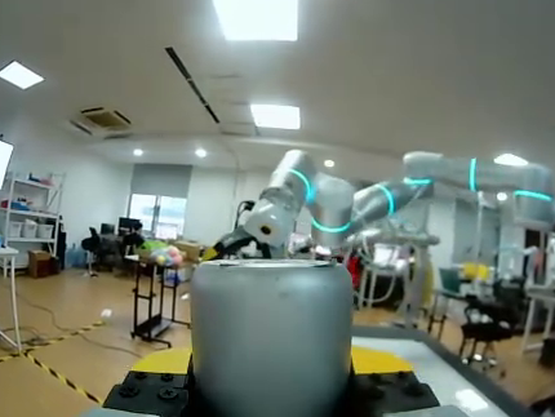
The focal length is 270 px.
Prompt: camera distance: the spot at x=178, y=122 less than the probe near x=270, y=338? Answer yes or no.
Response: No.

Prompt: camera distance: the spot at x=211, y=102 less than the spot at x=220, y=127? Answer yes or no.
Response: Yes.

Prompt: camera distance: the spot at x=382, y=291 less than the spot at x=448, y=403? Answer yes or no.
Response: No.

